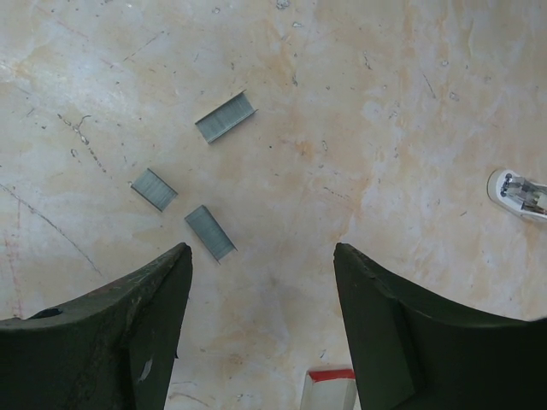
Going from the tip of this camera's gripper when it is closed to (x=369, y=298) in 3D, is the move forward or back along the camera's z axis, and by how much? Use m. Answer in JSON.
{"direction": "back", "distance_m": 0.049}

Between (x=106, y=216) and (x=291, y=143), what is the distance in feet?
0.357

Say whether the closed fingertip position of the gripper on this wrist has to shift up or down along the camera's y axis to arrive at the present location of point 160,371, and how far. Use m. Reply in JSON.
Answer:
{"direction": "down", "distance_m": 0.031}

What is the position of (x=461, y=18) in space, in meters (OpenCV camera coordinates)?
(0.135, -0.137, 0.239)

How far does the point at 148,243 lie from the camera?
0.176 metres

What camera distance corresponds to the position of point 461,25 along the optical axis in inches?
9.45

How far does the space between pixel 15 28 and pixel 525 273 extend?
40.7 cm

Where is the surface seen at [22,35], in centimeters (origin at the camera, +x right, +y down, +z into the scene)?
(-10.9, -7.5, 14.4)

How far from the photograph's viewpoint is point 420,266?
0.255 meters

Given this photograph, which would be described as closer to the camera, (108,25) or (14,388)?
(14,388)

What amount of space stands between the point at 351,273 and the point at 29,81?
0.527ft

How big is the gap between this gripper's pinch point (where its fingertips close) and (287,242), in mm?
60

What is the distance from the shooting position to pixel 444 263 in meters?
0.264

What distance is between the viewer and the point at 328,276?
22.3cm

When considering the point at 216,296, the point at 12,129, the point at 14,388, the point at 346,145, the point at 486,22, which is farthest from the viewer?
the point at 486,22

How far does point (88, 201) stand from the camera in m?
0.162

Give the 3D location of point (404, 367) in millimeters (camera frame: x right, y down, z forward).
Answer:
(30, 36, 75)

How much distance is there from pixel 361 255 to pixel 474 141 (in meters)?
0.192

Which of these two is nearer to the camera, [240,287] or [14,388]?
[14,388]

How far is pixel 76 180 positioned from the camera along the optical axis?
0.522 ft

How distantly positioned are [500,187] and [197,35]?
25.2 centimetres

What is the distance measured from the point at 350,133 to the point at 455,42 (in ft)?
0.369

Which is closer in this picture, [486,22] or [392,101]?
[392,101]

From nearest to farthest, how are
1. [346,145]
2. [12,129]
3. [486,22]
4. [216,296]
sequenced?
[12,129] → [216,296] → [346,145] → [486,22]

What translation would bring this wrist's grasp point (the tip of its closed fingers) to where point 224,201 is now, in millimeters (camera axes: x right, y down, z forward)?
(-24, -24, 40)

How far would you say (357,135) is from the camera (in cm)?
21.7

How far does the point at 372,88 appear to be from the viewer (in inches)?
8.55
